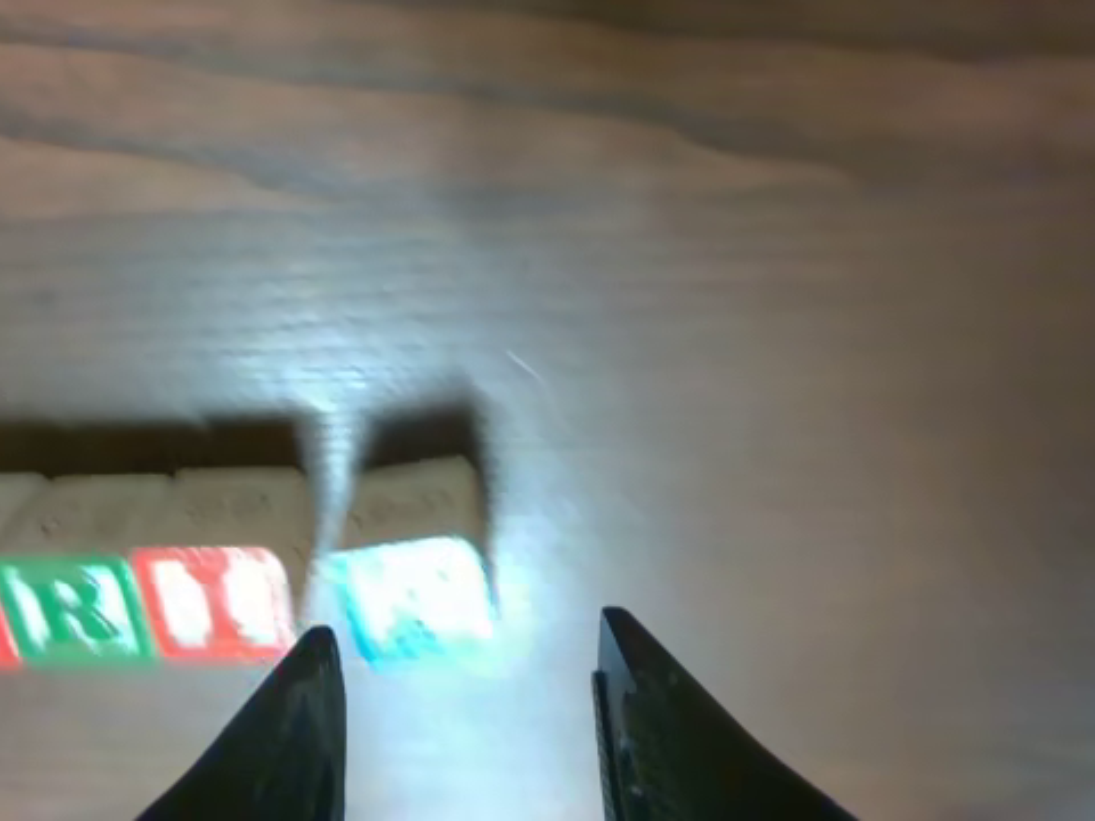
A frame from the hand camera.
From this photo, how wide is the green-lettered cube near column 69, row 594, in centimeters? 2.9 cm.
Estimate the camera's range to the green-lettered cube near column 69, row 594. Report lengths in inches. 6.0 in.
